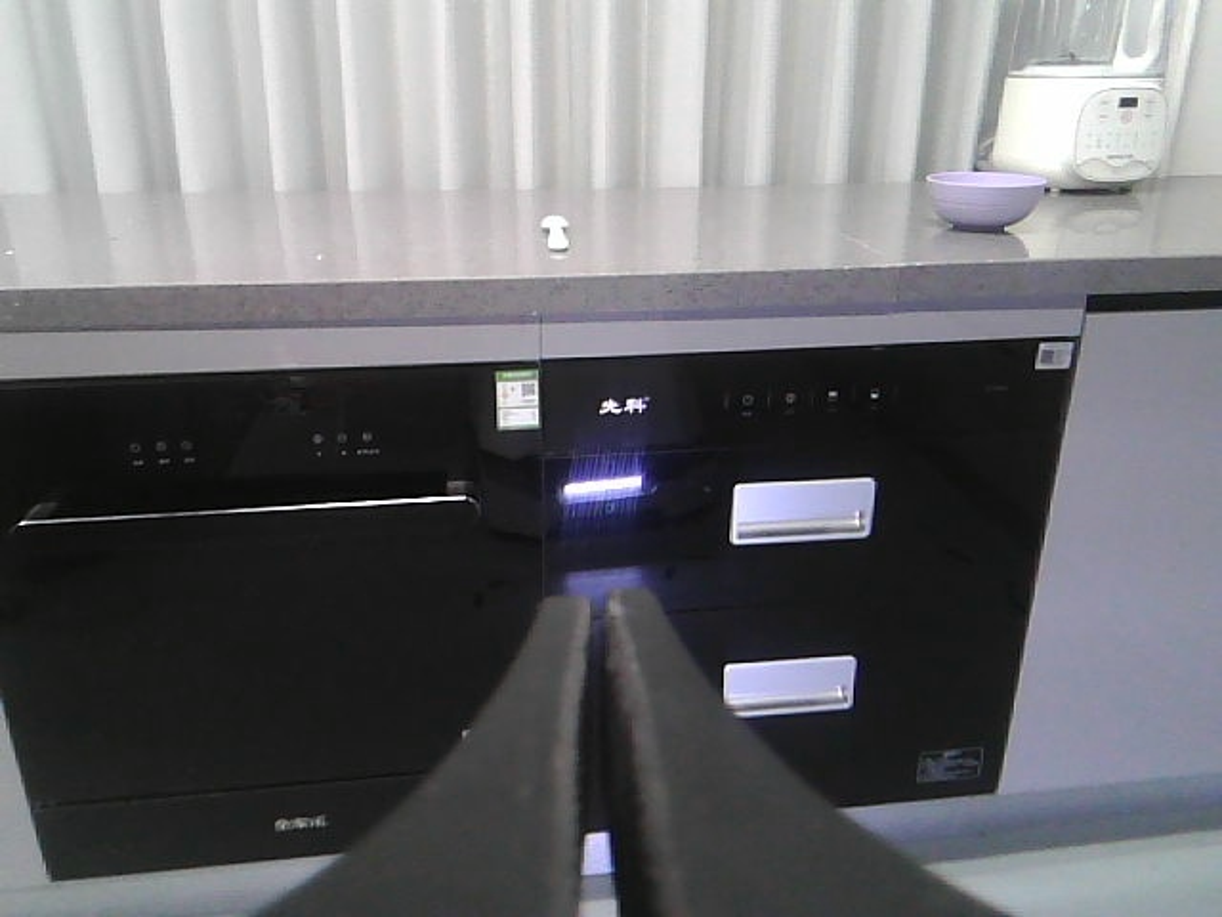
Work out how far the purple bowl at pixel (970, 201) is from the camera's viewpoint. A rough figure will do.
110 centimeters
